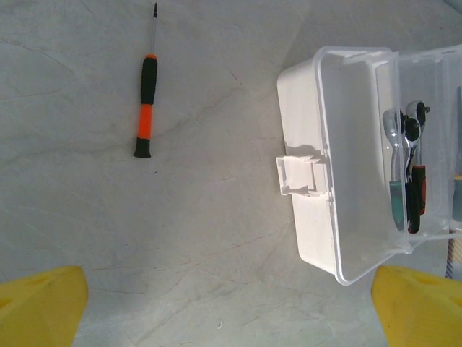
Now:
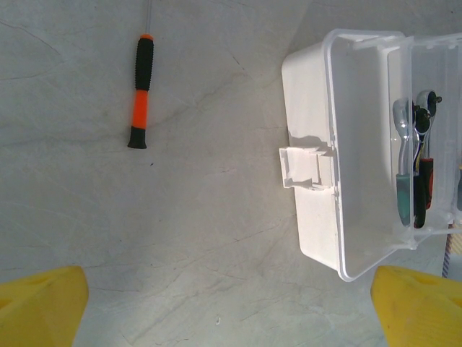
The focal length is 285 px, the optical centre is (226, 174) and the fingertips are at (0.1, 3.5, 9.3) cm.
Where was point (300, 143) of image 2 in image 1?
[296, 152]
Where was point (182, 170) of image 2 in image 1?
[184, 178]
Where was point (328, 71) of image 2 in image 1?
[318, 84]
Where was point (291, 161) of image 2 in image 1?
[287, 169]
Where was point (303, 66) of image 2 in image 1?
[296, 81]
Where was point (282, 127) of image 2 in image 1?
[279, 137]
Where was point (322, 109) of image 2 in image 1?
[315, 120]
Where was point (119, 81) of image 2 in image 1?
[126, 97]
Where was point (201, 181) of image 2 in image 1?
[202, 189]
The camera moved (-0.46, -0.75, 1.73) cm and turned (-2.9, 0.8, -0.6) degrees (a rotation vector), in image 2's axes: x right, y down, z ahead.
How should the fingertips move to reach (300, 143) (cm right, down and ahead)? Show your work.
Same point in image 1: (296, 152)
Lens distortion: small
Corrected for the turn = (296, 152) rotated by (2.9, -0.8, 0.6) degrees = (292, 138)
Disparity in x = 292 - 300 = -8 px, too small to triangulate
Estimated depth ~ 31.9 cm
Right of the camera = (x - centre x) * depth / focal length = (300 - 226) * 31.9 / 285 = 8.3 cm
Down from the camera = (y - centre y) * depth / focal length = (143 - 174) * 31.9 / 285 = -3.5 cm
Offset = (right, down, depth) - fingertips = (8.3, -3.5, 31.9) - (0.1, 3.5, 9.3) = (8.2, -7.0, 22.6) cm
Between the fingers? no
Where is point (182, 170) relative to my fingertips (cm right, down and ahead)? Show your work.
Same point in image 1: (184, 178)
Lens distortion: small
Corrected for the turn = (184, 178) rotated by (2.9, -0.8, 0.6) degrees = (180, 163)
Disparity in y = 163 - 170 = -7 px, too small to triangulate
Estimated depth ~ 27.4 cm
Right of the camera = (x - centre x) * depth / focal length = (182 - 226) * 27.4 / 285 = -4.2 cm
Down from the camera = (y - centre y) * depth / focal length = (170 - 174) * 27.4 / 285 = -0.4 cm
Offset = (right, down, depth) - fingertips = (-4.2, -0.4, 27.4) - (0.1, 3.5, 9.3) = (-4.3, -3.9, 18.1) cm
Between the fingers? no
